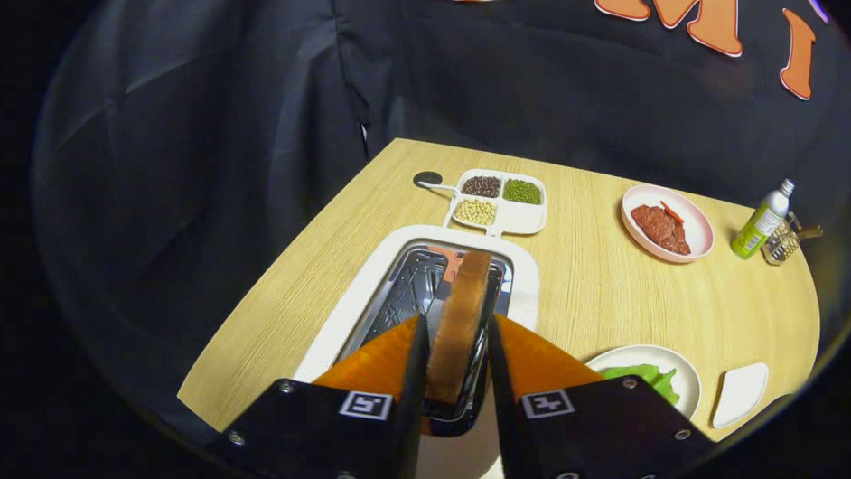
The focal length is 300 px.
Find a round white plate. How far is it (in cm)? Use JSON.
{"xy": [637, 354], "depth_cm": 24.5}
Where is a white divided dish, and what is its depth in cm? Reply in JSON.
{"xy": [520, 219], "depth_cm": 44.3}
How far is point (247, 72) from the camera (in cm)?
52.2
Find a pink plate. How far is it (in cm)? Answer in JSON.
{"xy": [645, 193], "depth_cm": 49.4}
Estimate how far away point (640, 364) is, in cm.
23.1
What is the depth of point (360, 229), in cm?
44.1
